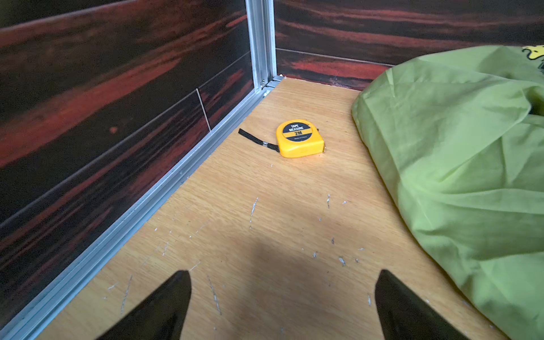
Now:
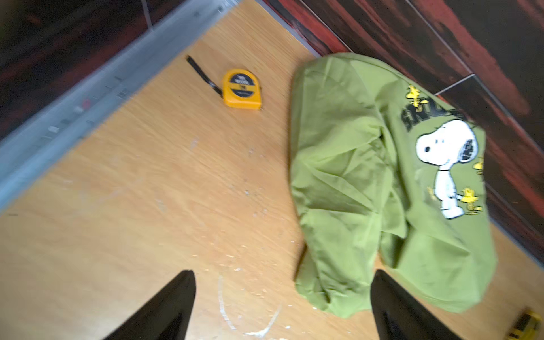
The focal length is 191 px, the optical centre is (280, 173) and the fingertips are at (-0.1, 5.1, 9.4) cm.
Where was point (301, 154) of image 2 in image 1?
[407, 176]
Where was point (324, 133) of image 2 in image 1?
[431, 134]
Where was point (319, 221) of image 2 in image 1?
[520, 285]
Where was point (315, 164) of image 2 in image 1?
[438, 187]
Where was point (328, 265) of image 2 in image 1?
out of view
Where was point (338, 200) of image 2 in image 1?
[536, 228]
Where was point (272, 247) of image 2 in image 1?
out of view
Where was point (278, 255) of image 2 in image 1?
out of view
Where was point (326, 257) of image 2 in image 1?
out of view
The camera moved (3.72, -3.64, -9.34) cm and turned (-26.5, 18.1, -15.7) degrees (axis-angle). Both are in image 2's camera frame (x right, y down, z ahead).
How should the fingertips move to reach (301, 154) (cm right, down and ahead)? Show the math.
Match in image 1: (407, 176)
Lens distortion: small
With the camera's turn undone = (407, 176) rotated by (26.5, -18.1, 15.7) degrees = (345, 114)
Disparity in x = 345 - 301 = 44 px
Pixels from centre = 345 - 280 = 65 px
Depth = (focal length * move right - pixels from centre * move ahead) / disparity = (191 * 3.72 - 65 * (-9.34)) / 44 = (710.52 - (-607.1)) / 44 = 1317.62 / 44 = 29.9 cm
Right of the camera ≈ 3.3 cm
Down from the camera ≈ -2.7 cm
Offset = (right, down, depth) - fingertips = (3.3, -2.7, 29.9) - (-0.1, 5.1, 9.4) = (3.4, -7.8, 20.5) cm
Would the fingertips close on that exact spot? no
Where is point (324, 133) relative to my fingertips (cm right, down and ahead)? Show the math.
Match in image 1: (431, 134)
Lens distortion: small
With the camera's turn undone = (431, 134) rotated by (26.5, -18.1, 15.7) degrees = (381, 81)
Disparity in x = 381 - 324 = 57 px
Pixels from centre = 381 - 280 = 101 px
Depth = (focal length * move right - pixels from centre * move ahead) / disparity = (191 * 3.72 - 101 * (-9.34)) / 57 = (710.52 - (-943.34)) / 57 = 1653.86 / 57 = 29.0 cm
Right of the camera ≈ 6.7 cm
Down from the camera ≈ -5.7 cm
Offset = (right, down, depth) - fingertips = (6.7, -5.7, 29.0) - (-0.1, 5.1, 9.4) = (6.8, -10.8, 19.6) cm
Would the fingertips close on that exact spot? no
